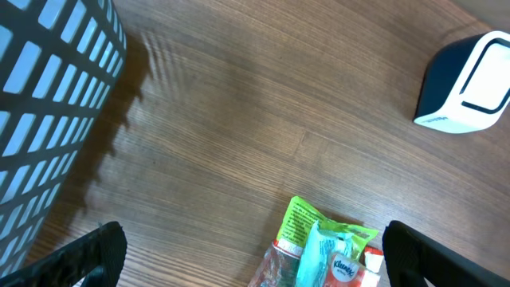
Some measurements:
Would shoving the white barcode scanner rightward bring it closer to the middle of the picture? No
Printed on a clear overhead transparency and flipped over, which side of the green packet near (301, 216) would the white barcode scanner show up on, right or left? Left
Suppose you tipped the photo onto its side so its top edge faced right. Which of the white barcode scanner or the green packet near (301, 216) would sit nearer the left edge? The green packet
